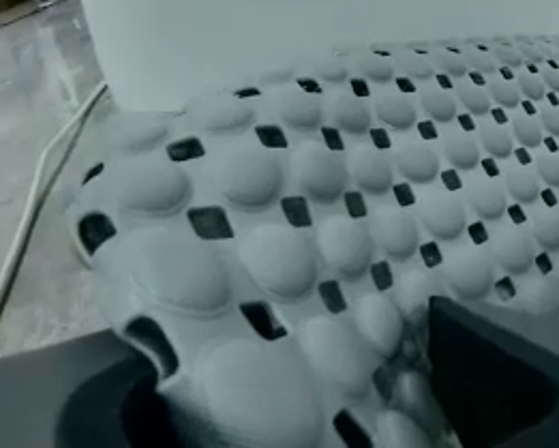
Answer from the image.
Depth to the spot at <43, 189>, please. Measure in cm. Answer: 23.5 cm, roughly.
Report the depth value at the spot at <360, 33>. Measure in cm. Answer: Looks like 27.4 cm.
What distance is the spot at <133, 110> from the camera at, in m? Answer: The spot at <133, 110> sits about 0.296 m away.
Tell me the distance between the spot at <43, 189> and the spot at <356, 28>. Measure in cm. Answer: Roughly 31.3 cm in a straight line.
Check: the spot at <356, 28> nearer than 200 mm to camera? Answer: No.
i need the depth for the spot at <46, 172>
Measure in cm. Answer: Somewhere near 24.7 cm.
